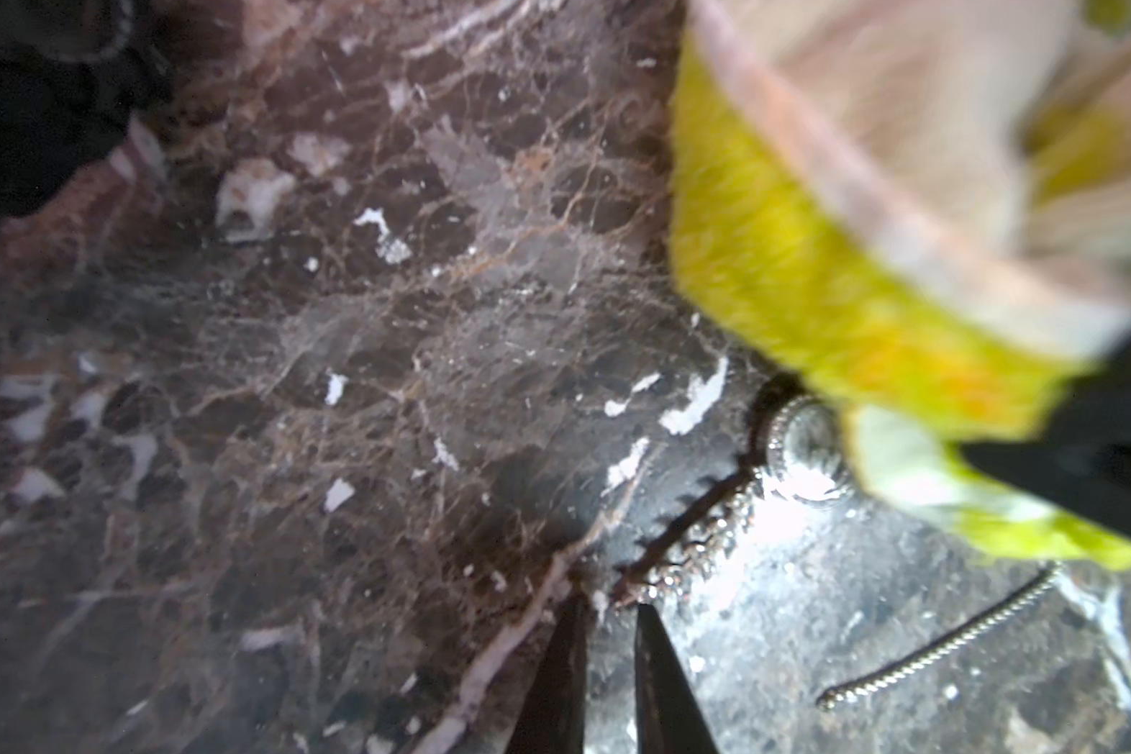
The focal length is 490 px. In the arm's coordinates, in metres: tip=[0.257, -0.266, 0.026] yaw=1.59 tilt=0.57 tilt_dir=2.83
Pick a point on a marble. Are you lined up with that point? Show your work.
Marble: pixel (375, 312)
Going straight down, the gripper lands at: (595, 600)
Gap right in the image ≈ -0.047 m
Gap up in the image ≈ 0.059 m
Image right, in the arm's axes = (cos(yaw), sin(yaw)) = (cos(1.59), sin(1.59)) = (-0.019, 1.000)
Image up, in the arm's axes = (-sin(yaw), cos(yaw)) = (-1.000, -0.019)
Move = gap right × image right + gap up × image up = -0.047 × (-0.019, 1.000) + 0.059 × (-1.000, -0.019) = (-0.058, -0.048) m
Target = tip + move = (0.257, -0.266) + (-0.058, -0.048) = (0.199, -0.314) m
Distance to move = √((-0.058)² + (-0.048)²) = 0.075 m
Lined up (within 0.02 m)? 0.075 ≥ 0.02, so no
